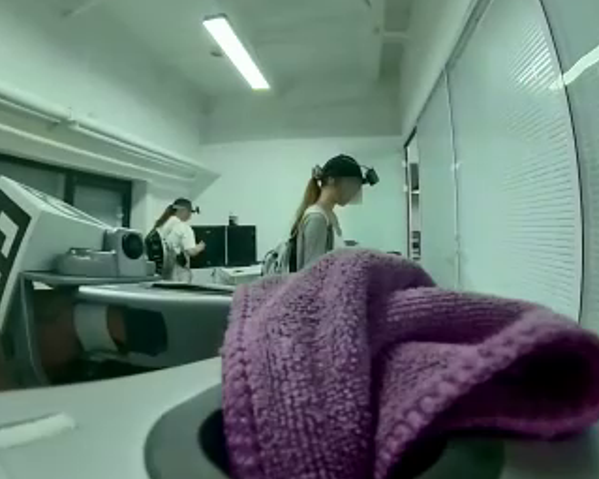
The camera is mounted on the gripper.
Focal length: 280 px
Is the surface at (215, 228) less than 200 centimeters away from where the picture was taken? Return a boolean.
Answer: False
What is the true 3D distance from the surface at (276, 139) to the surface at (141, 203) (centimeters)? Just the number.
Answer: 212.1
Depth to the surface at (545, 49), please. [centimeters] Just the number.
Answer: 60.5
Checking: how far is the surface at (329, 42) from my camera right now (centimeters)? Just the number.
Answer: 283.3
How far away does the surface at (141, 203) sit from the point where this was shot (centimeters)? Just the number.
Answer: 362.9
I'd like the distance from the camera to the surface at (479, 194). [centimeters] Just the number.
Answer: 131.5
